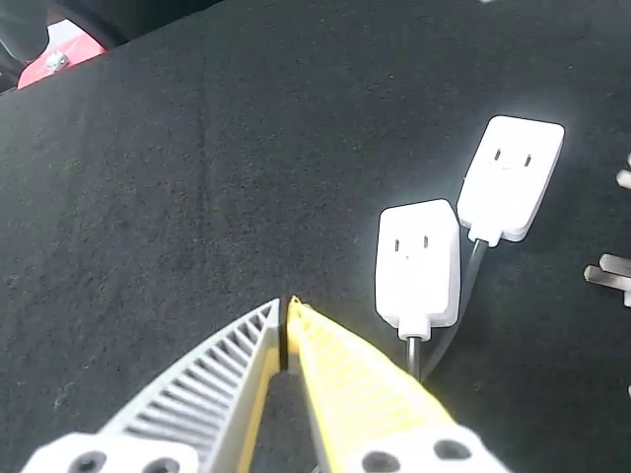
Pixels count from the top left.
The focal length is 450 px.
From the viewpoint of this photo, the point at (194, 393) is 0.093m away.
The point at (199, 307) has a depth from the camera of 0.222m.
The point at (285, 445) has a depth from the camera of 0.177m.
